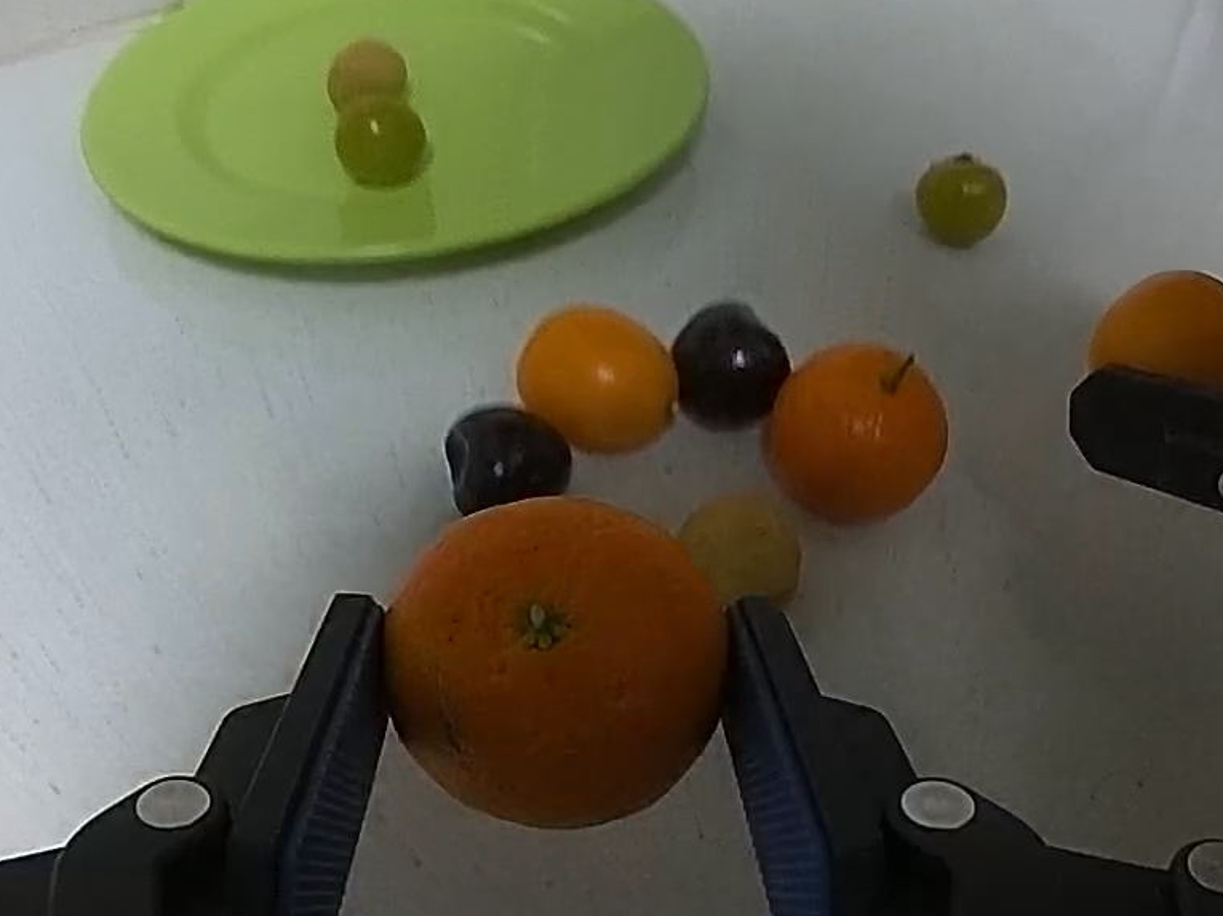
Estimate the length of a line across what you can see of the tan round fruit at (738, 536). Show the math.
Actual size ≈ 2.5 cm
Endpoints: (713, 499), (782, 603)
Size in the image = √((782 − 713)² + (603 − 499)²) = 125 px
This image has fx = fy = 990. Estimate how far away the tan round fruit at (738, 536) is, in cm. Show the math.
Distance from the camera = focal length × actual size / size in the image = 990 × 2.5 / 125 = 19.8 cm
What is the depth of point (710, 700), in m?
0.105
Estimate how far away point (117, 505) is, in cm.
22.1
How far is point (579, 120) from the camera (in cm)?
32.4
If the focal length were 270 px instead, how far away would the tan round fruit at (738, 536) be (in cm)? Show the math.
Distance from the camera = focal length × actual size / size in the image = 270 × 2.5 / 125 = 5.4 cm
